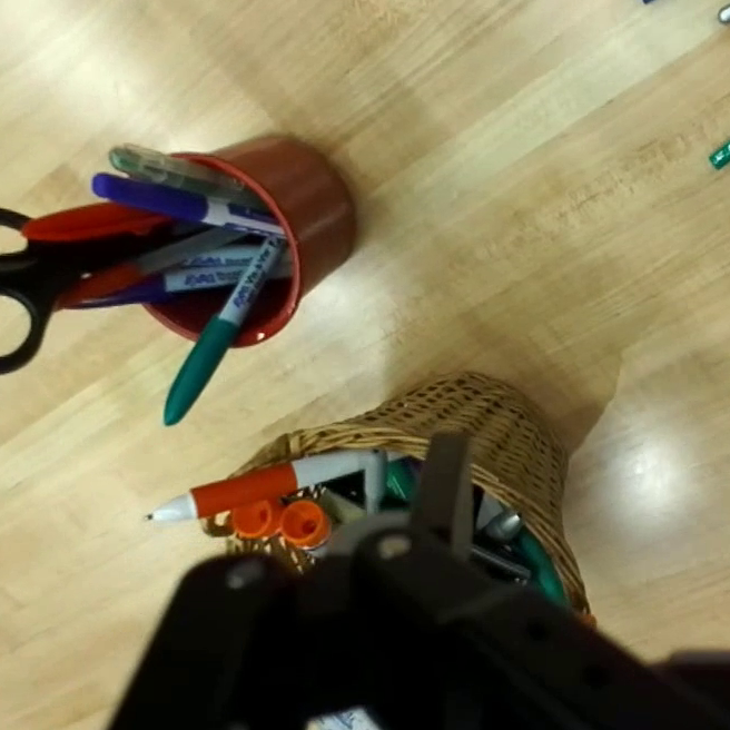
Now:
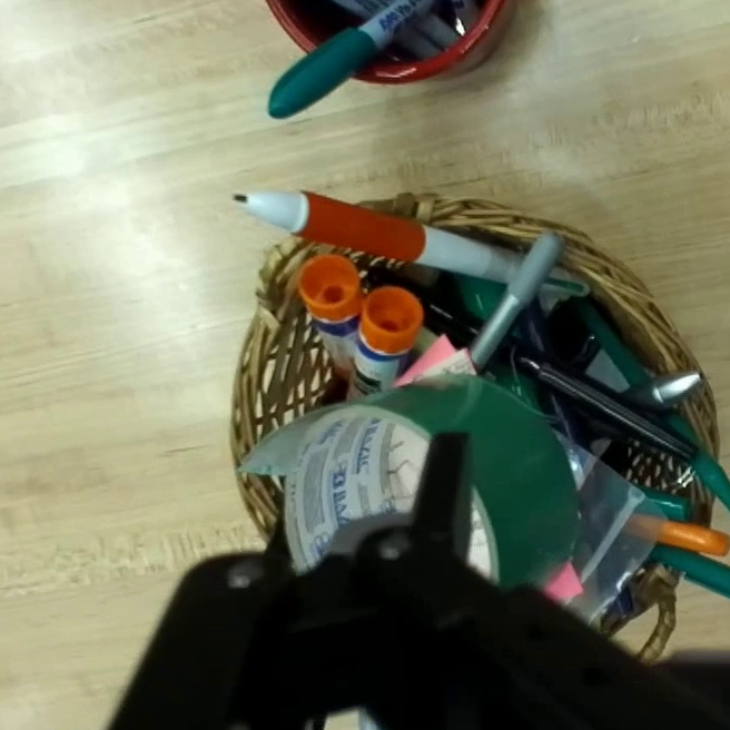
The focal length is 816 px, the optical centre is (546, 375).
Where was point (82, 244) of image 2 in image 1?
[150, 460]
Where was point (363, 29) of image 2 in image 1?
[222, 316]
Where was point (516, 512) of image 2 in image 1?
hidden
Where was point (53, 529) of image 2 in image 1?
hidden
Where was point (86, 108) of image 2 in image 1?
[110, 371]
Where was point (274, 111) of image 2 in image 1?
[168, 422]
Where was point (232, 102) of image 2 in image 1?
hidden
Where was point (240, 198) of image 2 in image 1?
[149, 516]
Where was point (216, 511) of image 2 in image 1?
hidden
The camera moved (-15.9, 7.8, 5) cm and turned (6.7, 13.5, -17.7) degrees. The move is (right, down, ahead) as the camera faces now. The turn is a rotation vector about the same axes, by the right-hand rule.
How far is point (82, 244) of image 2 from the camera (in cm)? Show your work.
Same point in image 1: (150, 460)
Lens distortion: small
Corrected for the turn = (150, 460) rotated by (-6.7, -13.5, 17.7) degrees = (-153, 398)
Disparity in x = -153 - 82 = -235 px
Pixels from centre = -153 - 546 = -699 px
Depth = (focal length * move right - pixels from centre * move ahead) / disparity = (816 * (-15.9) - (-699) * 5) / (-235) = (-12974.4 - (-3495)) / (-235) = -9479.4 / (-235) = 40.3 cm
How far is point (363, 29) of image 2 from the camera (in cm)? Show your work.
Same point in image 1: (222, 316)
Lens distortion: small
Corrected for the turn = (222, 316) rotated by (-6.7, -13.5, 17.7) degrees = (3, 270)
Disparity in x = 3 - 363 = -360 px
Pixels from centre = 3 - 546 = -543 px
Depth = (focal length * move right - pixels from centre * move ahead) / disparity = (816 * (-15.9) - (-543) * 5) / (-360) = (-12974.4 - (-2715)) / (-360) = -10259.4 / (-360) = 28.5 cm
